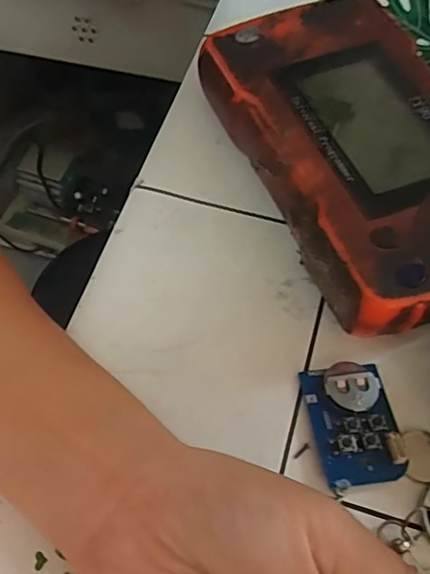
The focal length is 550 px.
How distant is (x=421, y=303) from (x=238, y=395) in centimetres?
7.9

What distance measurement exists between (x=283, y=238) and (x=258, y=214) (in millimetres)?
18

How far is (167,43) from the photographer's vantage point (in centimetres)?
62.8

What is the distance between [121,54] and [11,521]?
587mm

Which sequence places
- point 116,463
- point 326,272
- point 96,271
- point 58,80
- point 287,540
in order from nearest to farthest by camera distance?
point 287,540, point 116,463, point 326,272, point 96,271, point 58,80

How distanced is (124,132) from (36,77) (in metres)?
0.186

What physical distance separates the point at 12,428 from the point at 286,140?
0.538 ft

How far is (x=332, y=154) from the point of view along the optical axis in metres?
0.244

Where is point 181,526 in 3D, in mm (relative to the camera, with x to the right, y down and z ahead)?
(-9, 66, 145)

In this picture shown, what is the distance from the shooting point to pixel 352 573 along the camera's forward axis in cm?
13.6

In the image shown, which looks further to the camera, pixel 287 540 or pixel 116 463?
pixel 116 463

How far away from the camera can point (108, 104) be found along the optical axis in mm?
989

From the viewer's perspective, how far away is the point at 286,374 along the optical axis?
0.753 feet

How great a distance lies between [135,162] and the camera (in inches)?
42.47

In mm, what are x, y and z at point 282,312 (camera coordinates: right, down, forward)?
(30, 12, 245)

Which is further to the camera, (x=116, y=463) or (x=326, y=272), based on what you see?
(x=326, y=272)

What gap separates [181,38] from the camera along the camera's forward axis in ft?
2.030

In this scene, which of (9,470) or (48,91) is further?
(48,91)

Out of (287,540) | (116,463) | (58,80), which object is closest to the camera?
(287,540)

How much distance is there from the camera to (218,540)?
0.464 feet

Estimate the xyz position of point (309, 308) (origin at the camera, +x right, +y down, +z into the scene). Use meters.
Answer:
(0.041, 0.010, 0.245)

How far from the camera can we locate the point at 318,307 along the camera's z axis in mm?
246

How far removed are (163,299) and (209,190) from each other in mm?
65
